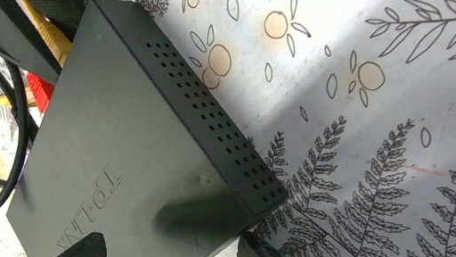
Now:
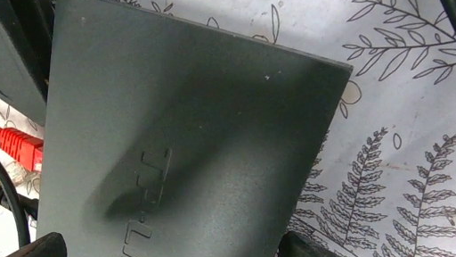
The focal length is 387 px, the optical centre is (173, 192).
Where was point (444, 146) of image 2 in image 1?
out of view
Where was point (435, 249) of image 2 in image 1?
out of view
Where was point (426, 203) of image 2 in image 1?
out of view
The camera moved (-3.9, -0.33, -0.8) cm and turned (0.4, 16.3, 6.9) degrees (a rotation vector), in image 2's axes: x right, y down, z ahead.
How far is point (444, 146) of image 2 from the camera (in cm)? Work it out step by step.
In image 1: out of view, so can't triangulate
Depth by eye: about 12.0 cm
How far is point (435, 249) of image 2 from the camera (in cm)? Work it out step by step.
In image 1: out of view, so can't triangulate
Depth by eye: about 13.0 cm
